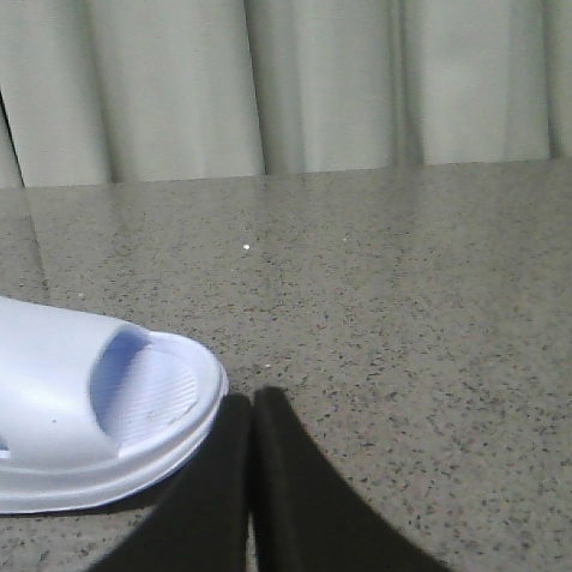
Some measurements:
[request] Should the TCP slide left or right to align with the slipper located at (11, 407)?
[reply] left
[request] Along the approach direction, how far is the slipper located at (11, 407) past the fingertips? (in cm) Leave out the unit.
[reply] 8.5
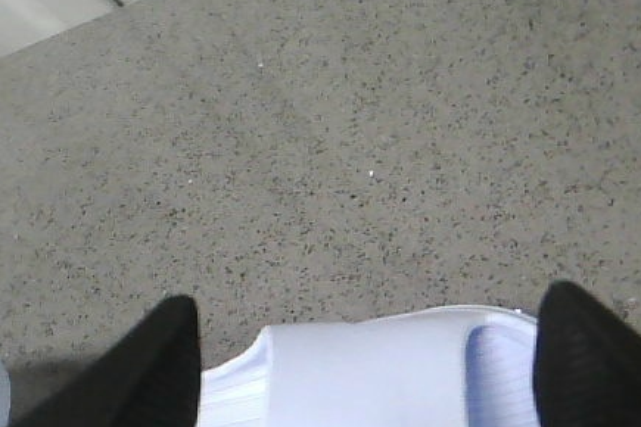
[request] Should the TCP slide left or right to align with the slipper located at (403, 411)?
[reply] right
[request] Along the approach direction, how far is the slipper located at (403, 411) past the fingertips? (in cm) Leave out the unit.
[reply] 11.5
